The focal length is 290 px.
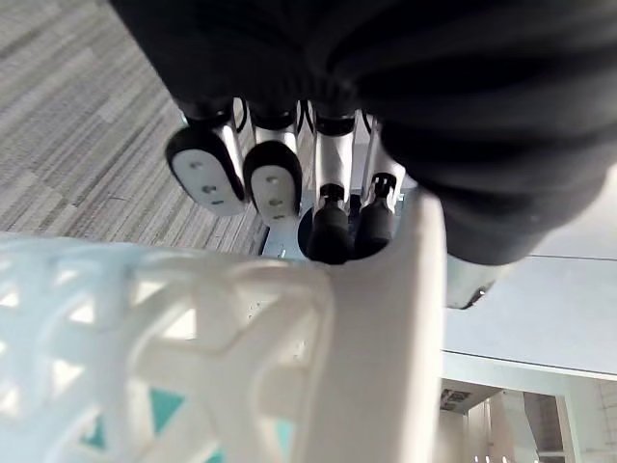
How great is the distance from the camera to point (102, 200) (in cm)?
79.2

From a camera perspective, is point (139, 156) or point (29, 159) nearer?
point (29, 159)

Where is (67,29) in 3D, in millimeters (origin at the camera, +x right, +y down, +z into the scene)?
(-584, -499, 672)

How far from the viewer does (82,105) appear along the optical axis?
720 millimetres

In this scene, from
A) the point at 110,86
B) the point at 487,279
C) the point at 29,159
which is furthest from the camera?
the point at 110,86

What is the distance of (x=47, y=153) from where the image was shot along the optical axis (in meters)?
0.667

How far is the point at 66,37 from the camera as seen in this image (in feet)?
2.208

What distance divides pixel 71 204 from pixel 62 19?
428mm

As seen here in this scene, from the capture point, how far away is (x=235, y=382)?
47 mm

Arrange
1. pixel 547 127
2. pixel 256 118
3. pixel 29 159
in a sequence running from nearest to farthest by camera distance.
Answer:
pixel 547 127, pixel 256 118, pixel 29 159

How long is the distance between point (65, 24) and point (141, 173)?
37.6cm

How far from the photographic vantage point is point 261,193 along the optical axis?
11.7 cm

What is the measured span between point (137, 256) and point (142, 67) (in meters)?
1.065

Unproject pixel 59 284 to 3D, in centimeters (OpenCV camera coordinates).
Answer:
(-5.1, 0.8, 5.8)

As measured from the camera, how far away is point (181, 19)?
0.147ft

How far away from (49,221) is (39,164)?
5.13 inches

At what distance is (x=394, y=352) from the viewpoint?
0.150 ft

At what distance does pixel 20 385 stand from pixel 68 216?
87.7cm

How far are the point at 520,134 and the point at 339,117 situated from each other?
0.076 m

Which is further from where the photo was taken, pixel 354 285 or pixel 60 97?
pixel 60 97

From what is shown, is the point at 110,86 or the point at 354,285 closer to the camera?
the point at 354,285

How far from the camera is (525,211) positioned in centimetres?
5.3

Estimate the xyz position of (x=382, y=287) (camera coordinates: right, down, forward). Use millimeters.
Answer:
(12, 8, 51)
